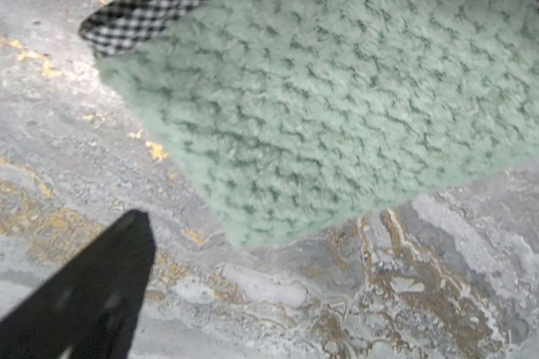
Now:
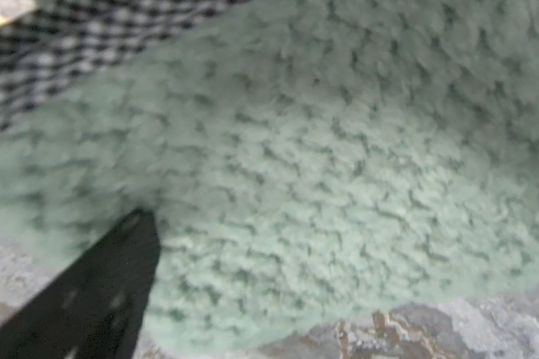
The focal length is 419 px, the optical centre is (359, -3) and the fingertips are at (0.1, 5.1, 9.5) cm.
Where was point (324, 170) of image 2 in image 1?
[349, 83]
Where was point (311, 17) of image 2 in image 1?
out of view
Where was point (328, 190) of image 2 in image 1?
[352, 100]
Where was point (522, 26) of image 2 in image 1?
out of view
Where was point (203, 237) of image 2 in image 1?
[267, 148]
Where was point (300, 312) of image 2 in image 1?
[336, 205]
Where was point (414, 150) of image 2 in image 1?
[410, 67]
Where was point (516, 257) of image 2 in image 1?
[488, 142]
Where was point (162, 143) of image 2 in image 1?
[243, 65]
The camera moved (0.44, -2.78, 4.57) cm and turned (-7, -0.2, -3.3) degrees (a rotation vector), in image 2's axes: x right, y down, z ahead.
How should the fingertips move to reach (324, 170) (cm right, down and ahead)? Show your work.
Same point in image 1: (349, 83)
Lens distortion: small
With the camera's turn undone = (349, 83) rotated by (7, 0.2, 3.3) degrees = (347, 30)
Parallax in y = 30 - 170 = -140 px
Pixels from centre = 30 - (-3) = 33 px
Depth = (focal length * move down - pixels from centre * move ahead) / parallax = (419 * (-2.78) - 33 * 4.57) / (-140) = (-1164.82 - 150.81) / (-140) = -1315.63 / (-140) = 9.4 cm
Right of the camera ~ -0.8 cm
Down from the camera ~ 3.6 cm
From the fingertips = (right, down, depth) - fingertips = (-0.8, 3.6, 9.4) - (0.1, 5.1, 9.5) = (-0.9, -1.5, -0.1) cm
Between the fingers? maybe
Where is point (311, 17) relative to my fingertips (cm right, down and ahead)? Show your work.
Same point in image 1: out of view, so can't triangulate
Depth ~ 8.0 cm
Right of the camera = (x - centre x) * depth / focal length = (311 - 359) * 8.0 / 419 = -0.9 cm
Down from the camera = (y - centre y) * depth / focal length = (17 - (-3)) * 8.0 / 419 = 0.4 cm
From the fingertips = (right, down, depth) - fingertips = (-0.9, 0.4, 8.0) - (0.1, 5.1, 9.5) = (-1.0, -4.7, -1.5) cm
Between the fingers? no
